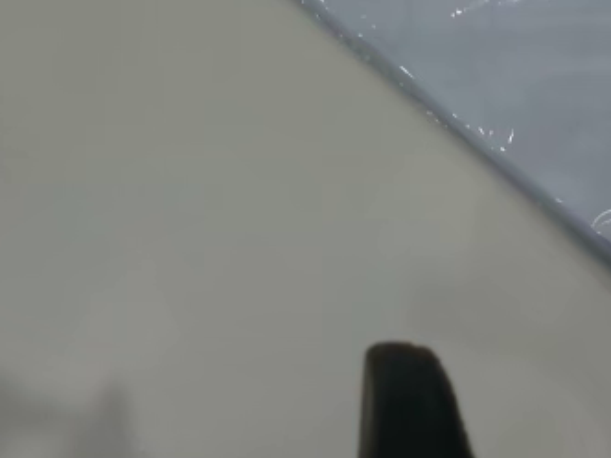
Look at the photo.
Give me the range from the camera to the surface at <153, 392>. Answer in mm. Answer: 425mm
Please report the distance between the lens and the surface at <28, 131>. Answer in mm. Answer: 426mm
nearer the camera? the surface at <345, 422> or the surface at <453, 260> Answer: The surface at <345, 422>
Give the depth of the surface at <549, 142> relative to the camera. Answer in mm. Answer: 489mm
